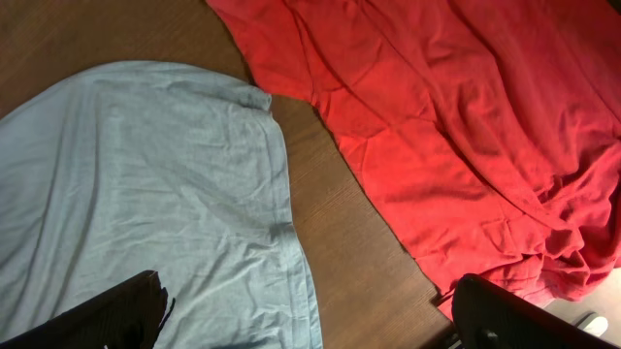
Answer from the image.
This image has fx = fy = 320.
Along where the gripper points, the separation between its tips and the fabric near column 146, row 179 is 26.1 cm.
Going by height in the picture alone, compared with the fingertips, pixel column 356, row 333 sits lower.
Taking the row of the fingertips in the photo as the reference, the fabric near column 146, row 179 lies above it.
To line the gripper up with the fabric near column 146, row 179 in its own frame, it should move 19.3 cm to the left and 9.0 cm down.
